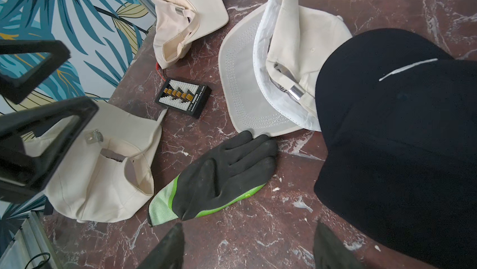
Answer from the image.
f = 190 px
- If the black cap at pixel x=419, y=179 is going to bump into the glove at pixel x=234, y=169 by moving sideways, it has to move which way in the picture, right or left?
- Left.
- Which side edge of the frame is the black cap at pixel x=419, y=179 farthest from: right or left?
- Left.
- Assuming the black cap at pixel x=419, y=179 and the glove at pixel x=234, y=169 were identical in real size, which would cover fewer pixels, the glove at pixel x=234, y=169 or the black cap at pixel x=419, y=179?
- The glove.
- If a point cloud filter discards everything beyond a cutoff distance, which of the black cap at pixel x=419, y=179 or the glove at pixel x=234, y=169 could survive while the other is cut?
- The black cap.
